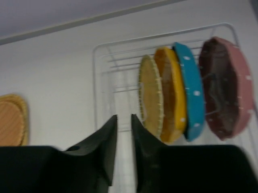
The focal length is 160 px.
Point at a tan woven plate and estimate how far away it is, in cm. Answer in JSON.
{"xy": [150, 96], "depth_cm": 32.7}
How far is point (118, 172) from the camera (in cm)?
39.7
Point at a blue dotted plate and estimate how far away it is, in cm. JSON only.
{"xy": [190, 90], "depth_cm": 22.4}
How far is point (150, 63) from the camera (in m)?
0.30
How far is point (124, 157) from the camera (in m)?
0.40
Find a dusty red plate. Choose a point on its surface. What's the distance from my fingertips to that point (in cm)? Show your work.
Where the fingertips would meet: pixel (124, 118), depth ≈ 14.9 cm
Dusty red plate: pixel (223, 88), depth ≈ 29.2 cm
Ahead = object depth − fingertip depth = 29.2 − 14.9 = 14.3 cm
Right of the fingertips ≈ 17.9 cm
Down from the fingertips ≈ -3.7 cm
Total distance = √(ahead² + right² + down²) = √(14.3² + 17.9² + (-3.7)²) = 23.2 cm
